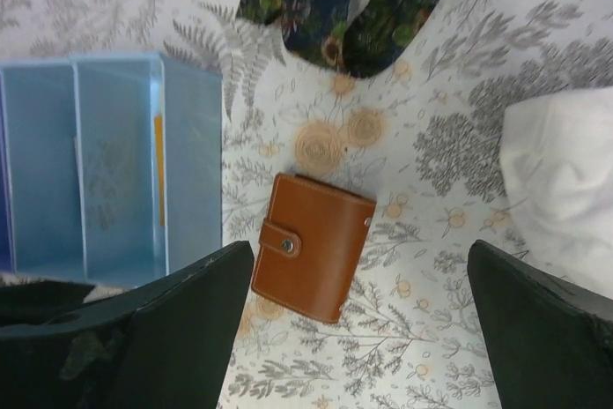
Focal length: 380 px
**To pick up the card holder at pixel [319, 217], how wide is it across (inches)?**
3.1 in

